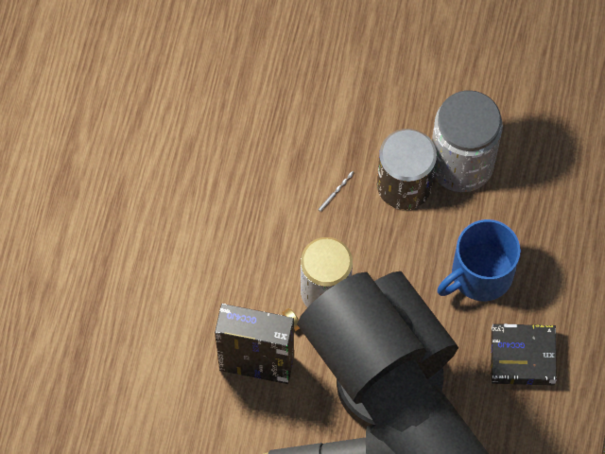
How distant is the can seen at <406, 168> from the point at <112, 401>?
Approximately 0.48 metres.
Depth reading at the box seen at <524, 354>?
Approximately 2.68 metres.
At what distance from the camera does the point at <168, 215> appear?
Approximately 2.78 metres.
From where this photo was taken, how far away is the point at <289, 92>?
Approximately 2.84 metres.
